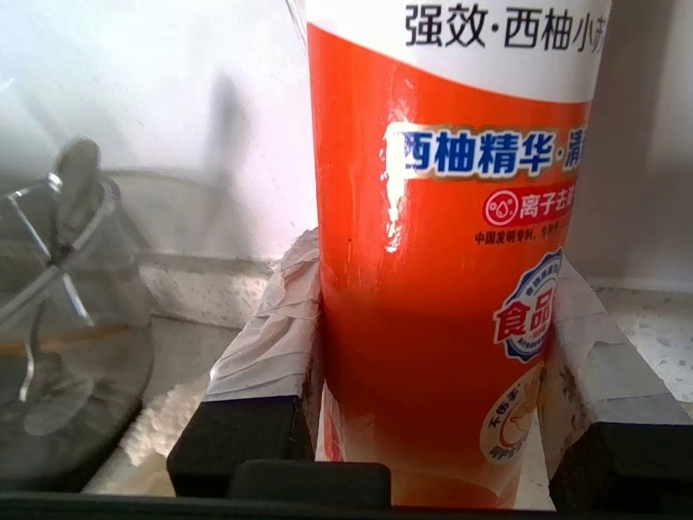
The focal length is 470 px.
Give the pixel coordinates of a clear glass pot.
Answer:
[11, 324]

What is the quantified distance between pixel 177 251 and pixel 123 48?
0.105m

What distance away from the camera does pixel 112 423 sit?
0.231 m

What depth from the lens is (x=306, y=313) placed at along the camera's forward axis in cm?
10.4

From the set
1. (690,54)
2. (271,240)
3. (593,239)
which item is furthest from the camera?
(271,240)

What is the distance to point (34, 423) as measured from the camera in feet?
0.759

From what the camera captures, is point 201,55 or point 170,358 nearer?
point 201,55

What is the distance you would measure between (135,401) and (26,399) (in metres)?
0.048

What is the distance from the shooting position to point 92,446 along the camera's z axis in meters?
0.225

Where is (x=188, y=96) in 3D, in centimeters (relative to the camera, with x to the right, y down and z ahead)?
(-6.3, -6.5, 19.3)

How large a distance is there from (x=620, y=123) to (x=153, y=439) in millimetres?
218

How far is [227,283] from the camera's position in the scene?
0.243 m

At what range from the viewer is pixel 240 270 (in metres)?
0.238

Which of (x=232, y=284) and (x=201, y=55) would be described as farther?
(x=232, y=284)

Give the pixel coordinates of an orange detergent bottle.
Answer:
[451,180]

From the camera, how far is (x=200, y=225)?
0.784 ft

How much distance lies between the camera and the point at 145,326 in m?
0.268

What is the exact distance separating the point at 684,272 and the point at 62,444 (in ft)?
0.879

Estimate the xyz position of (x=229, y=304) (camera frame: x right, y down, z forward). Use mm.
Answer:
(-62, 24, 253)
